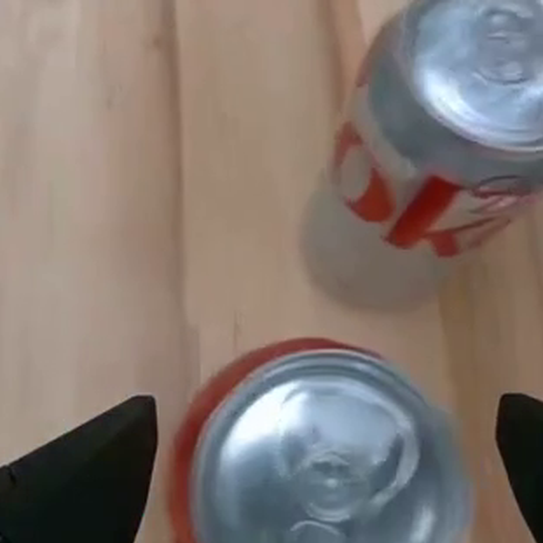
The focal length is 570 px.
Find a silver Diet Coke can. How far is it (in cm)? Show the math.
Location: (477, 105)
Opposite edges: (366, 60), (519, 213)
Span in pixels = √((519 − 366)² + (213 − 60)²) = 216 px
True span ≈ 5.8 cm
Depth = focal length × true span / span in pixels = 570 × 5.8 / 216 = 15.3 cm
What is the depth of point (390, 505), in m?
0.11
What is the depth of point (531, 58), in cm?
14.4
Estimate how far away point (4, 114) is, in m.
0.25
